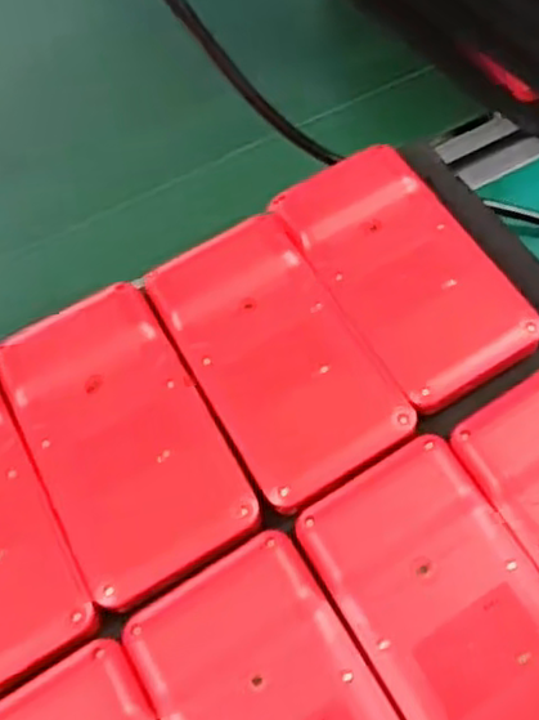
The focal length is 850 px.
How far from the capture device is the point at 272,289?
35.3cm

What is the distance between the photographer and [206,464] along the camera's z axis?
0.32 m

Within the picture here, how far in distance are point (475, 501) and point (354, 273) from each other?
108 mm

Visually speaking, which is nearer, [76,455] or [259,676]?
[259,676]

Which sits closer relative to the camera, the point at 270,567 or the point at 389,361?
the point at 270,567

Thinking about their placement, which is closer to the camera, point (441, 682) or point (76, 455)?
point (441, 682)

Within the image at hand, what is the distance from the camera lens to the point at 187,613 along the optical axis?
29.5 cm

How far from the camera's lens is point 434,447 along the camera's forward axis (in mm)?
305

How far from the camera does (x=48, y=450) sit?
33.6cm

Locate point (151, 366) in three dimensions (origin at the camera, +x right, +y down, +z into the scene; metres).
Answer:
(-0.045, 0.002, 0.346)

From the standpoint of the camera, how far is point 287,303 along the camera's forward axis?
0.35 m

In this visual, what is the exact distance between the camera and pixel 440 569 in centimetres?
28.7

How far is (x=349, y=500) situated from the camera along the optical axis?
30.2cm

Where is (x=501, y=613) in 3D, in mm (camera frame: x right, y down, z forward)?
(76, 83, 277)

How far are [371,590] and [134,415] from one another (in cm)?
11.3

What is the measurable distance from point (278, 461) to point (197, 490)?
30 mm

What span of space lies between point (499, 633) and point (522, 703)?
2.2cm

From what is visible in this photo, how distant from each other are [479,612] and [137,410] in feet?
0.48

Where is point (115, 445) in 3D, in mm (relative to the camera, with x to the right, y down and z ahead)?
(-56, 31, 333)

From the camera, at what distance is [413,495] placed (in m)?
0.30

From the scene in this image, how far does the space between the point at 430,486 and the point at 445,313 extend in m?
0.07
